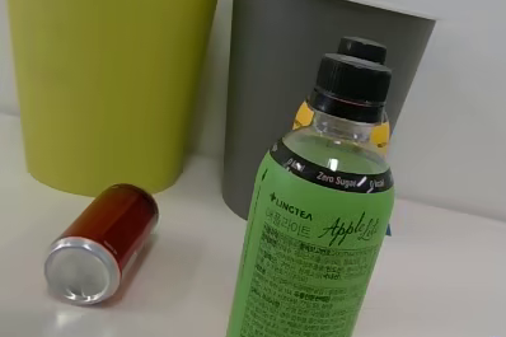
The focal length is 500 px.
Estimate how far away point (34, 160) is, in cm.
48.1
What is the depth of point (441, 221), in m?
0.63
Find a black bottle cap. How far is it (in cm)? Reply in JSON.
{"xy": [348, 88], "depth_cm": 19.2}
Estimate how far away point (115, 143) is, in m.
0.47
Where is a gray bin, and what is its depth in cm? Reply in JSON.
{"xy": [276, 45], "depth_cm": 42.0}
